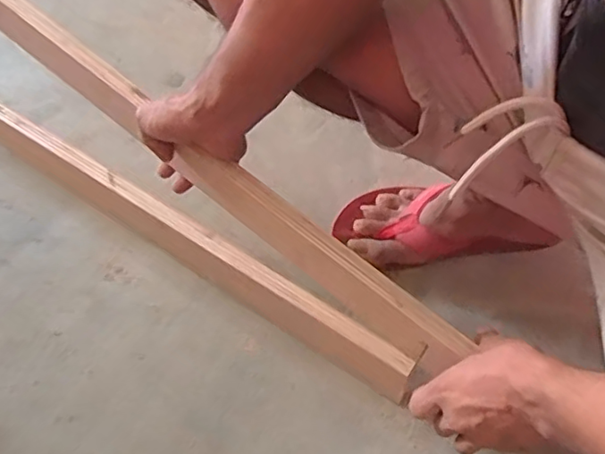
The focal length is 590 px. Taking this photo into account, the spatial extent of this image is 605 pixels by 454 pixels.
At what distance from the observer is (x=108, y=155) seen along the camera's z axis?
78.5 cm

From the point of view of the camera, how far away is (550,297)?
64.7 centimetres

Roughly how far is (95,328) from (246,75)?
0.34 metres

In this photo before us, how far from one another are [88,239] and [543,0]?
53.4cm

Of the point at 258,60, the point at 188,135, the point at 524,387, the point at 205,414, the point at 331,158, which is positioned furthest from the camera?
the point at 331,158

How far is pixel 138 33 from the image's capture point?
0.94 meters

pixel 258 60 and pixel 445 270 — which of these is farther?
pixel 445 270

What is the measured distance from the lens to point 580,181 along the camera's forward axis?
1.115 feet

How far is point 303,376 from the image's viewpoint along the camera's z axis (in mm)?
592

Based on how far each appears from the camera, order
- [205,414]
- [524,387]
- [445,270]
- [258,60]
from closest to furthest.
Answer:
[524,387] → [258,60] → [205,414] → [445,270]

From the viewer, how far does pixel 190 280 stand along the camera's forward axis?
0.66m

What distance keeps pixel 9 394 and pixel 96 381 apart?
0.284 feet

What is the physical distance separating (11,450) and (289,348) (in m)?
0.28

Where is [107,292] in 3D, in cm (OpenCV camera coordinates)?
(-21.5, 7.3, 65.6)

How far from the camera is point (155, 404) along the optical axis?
0.58m

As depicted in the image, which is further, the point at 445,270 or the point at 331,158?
the point at 331,158

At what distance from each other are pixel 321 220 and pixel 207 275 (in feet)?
0.50

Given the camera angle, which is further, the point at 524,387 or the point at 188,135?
the point at 188,135

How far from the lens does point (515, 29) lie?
0.41m

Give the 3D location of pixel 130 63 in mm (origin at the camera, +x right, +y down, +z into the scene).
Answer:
(-251, -239, 886)

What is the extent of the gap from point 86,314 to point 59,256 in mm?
85

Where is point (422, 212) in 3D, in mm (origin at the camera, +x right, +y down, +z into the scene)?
(131, -16, 633)

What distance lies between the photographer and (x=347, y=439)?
0.56 metres
